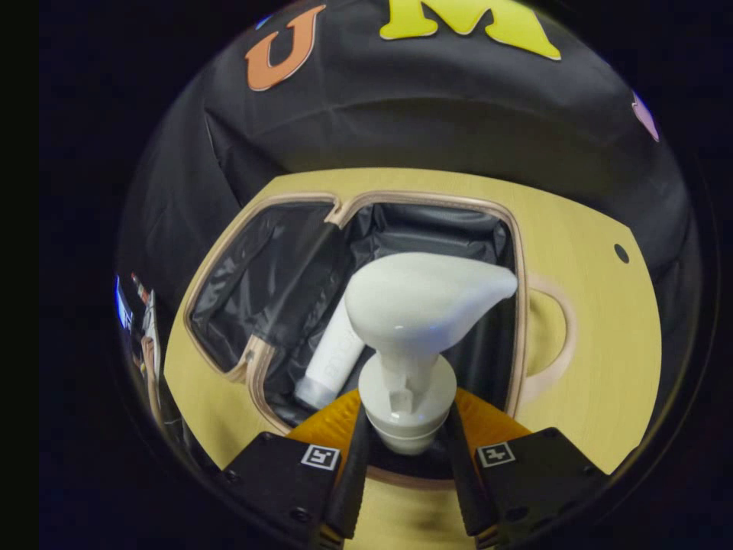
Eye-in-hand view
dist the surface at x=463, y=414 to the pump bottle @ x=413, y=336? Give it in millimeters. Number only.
64
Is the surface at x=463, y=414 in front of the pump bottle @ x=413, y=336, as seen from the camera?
No
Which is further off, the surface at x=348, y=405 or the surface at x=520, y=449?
surface at x=348, y=405
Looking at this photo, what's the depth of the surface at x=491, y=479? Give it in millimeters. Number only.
40
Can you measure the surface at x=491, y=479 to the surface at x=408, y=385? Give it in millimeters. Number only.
48
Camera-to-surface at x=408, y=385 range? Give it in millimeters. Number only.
79
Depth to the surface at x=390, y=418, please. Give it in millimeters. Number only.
82
